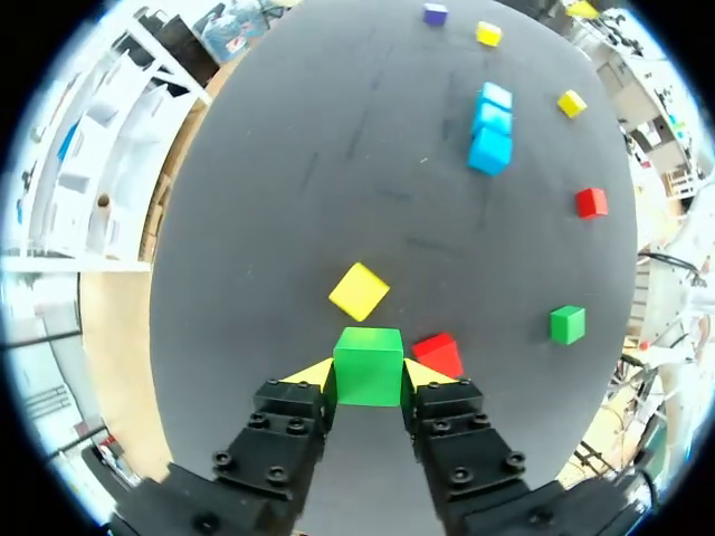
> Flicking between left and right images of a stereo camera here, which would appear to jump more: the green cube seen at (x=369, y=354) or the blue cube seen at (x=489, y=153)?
the green cube
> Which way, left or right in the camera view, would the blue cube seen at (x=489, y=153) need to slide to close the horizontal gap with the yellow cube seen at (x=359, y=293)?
left
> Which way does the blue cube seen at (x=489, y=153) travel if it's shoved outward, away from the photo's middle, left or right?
right
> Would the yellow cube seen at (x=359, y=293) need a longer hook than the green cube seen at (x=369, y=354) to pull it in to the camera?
yes
